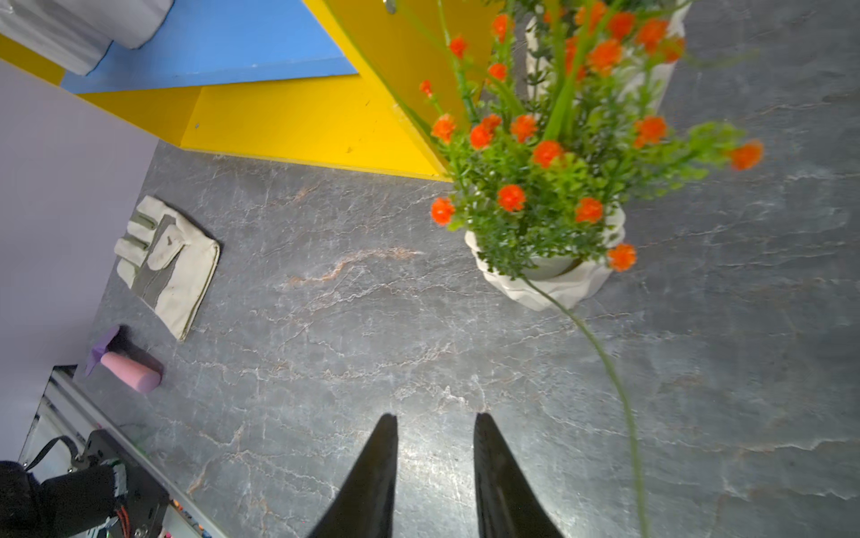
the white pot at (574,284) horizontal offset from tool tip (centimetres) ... 7.1 right
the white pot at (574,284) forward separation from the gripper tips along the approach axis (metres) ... 0.071
